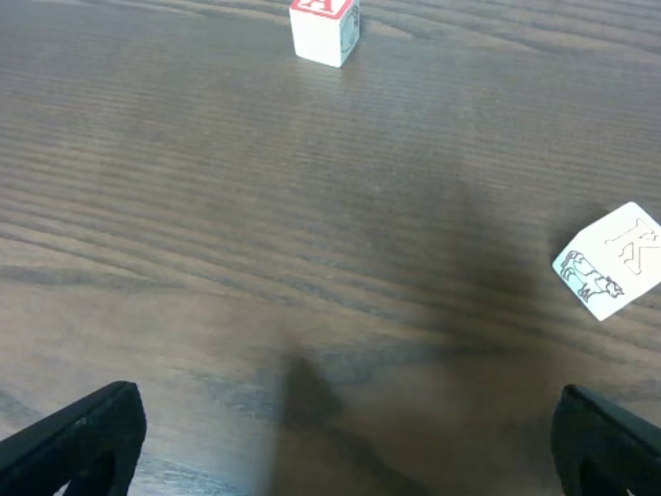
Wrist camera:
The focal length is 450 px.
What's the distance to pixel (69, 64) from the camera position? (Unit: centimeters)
27.2

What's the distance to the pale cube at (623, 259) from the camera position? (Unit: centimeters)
16.3

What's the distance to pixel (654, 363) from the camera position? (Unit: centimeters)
17.3

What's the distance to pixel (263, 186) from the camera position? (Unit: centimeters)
22.3

